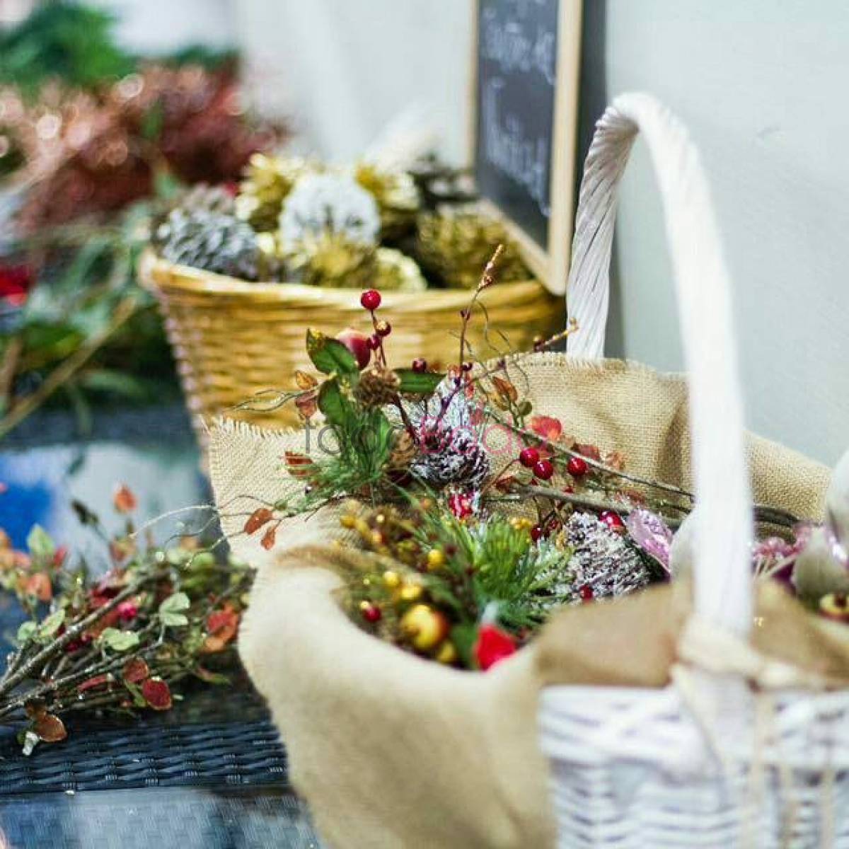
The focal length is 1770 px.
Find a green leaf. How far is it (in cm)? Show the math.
Location: (330, 355)
Edges: (306, 338), (357, 373)
Size in pixels = sqrt((357 - 306)^2 + (373 - 338)^2) = 62 px
Real size ≈ 3.3 cm
Depth = focal length * real size / size in pixels = 1770 * 3.3 / 62 = 94.2 cm
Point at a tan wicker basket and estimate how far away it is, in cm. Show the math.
Location: (279, 322)
Edges: (170, 339), (560, 315)
Size in pixels = sqrt((560 - 170)^2 + (339 - 315)^2) = 391 px
Real size ≈ 29.0 cm
Depth = focal length * real size / size in pixels = 1770 * 29.0 / 391 = 131.3 cm
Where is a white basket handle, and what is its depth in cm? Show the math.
Location: (697, 332)
Edges: (621, 98), (744, 633)
Size in pixels = sqrt((744 - 621)^2 + (633 - 98)^2) = 549 px
Real size ≈ 25.6 cm
Depth = focal length * real size / size in pixels = 1770 * 25.6 / 549 = 82.5 cm
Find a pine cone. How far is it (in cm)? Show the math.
Location: (209, 243)
Edges: (154, 228), (260, 257)
Size in pixels = sqrt((260 - 154)^2 + (257 - 228)^2) = 110 px
Real size ≈ 8.5 cm
Depth = focal length * real size / size in pixels = 1770 * 8.5 / 110 = 136.8 cm
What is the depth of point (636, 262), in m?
1.26
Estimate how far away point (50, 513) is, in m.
1.41
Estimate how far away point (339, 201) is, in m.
1.40
